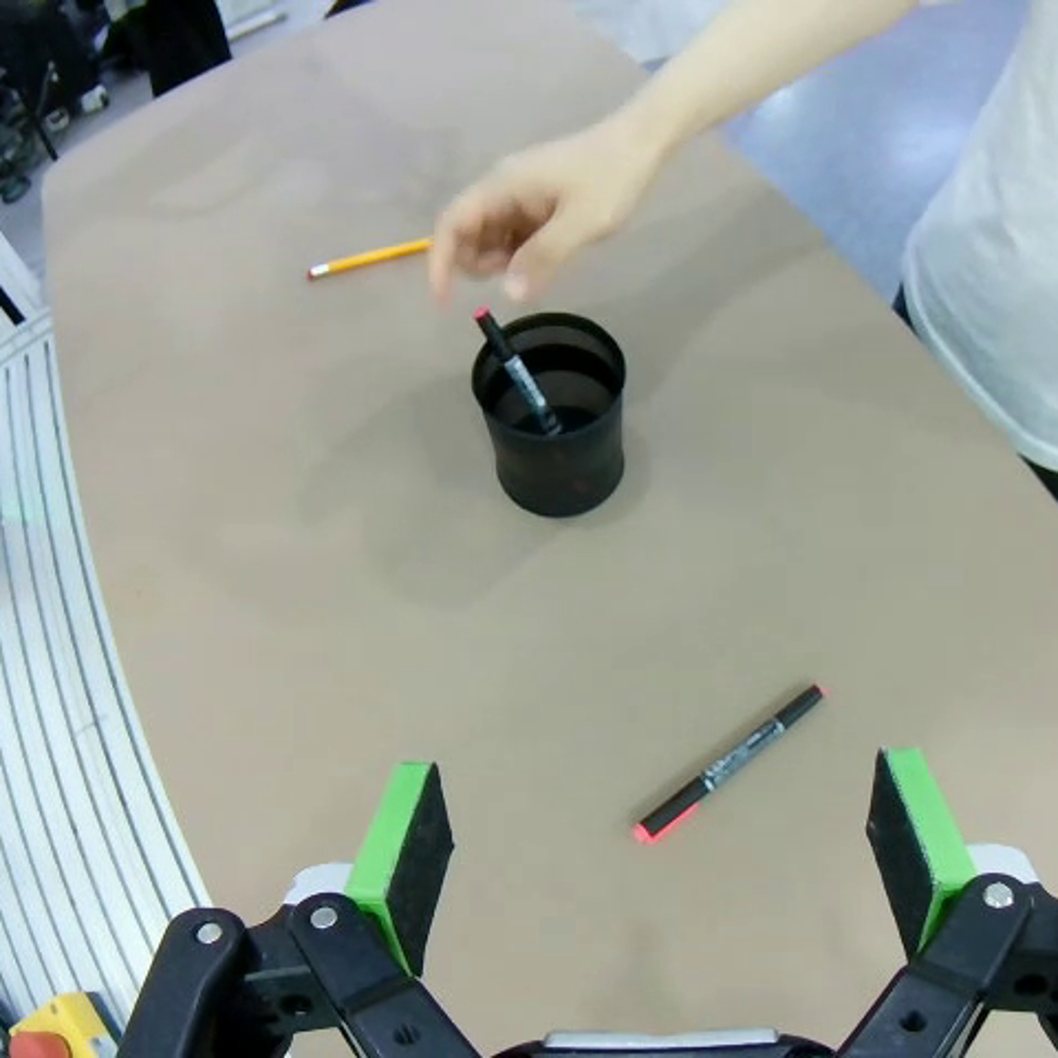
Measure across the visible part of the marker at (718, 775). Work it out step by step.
Actual size ≈ 13.6 cm
Opposite edges: (637, 840), (825, 690)
Size in the image = √((825 - 637)² + (840 - 690)²) = 241 px
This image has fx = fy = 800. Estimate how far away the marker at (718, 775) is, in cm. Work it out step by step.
Depth = focal length × actual size / size in the image = 800 × 13.6 / 241 = 45.1 cm
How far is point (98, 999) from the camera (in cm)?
46.6
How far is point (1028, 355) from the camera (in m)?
0.59
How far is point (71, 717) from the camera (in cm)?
55.4
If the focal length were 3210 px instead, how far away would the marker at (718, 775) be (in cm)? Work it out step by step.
Depth = focal length × actual size / size in the image = 3210 × 13.6 / 241 = 181.1 cm
